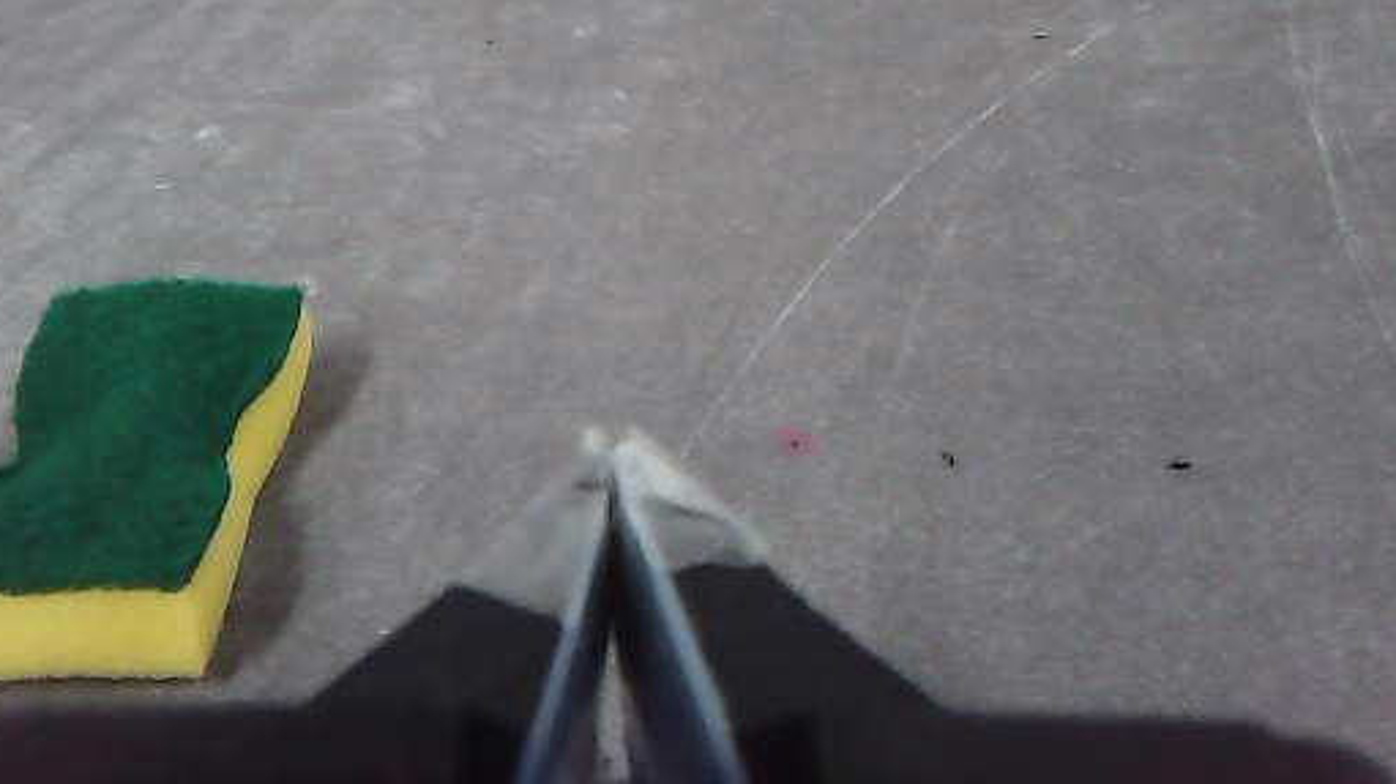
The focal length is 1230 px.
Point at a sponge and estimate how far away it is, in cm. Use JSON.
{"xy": [86, 558], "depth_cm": 24.8}
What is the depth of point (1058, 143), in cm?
42.5
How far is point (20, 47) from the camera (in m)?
0.555
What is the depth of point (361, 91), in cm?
49.5
